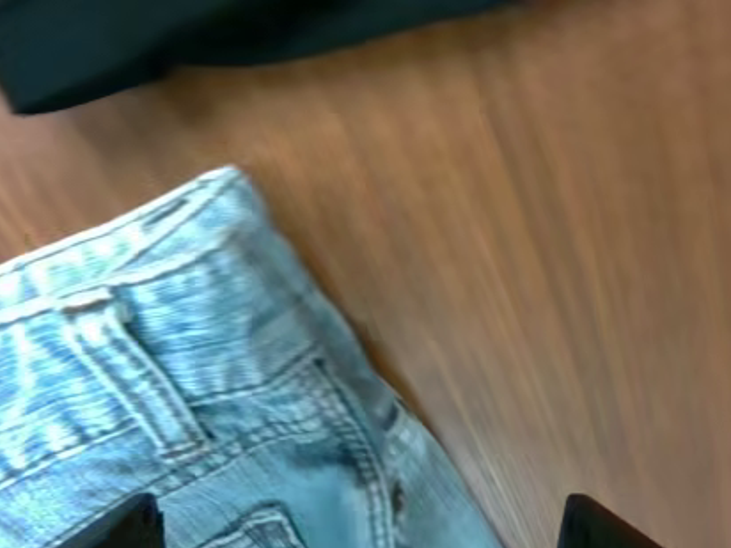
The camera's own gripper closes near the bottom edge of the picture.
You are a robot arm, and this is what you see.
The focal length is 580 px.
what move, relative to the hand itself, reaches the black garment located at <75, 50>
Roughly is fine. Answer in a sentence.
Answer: It needs 5 cm left, 7 cm up and 4 cm forward.
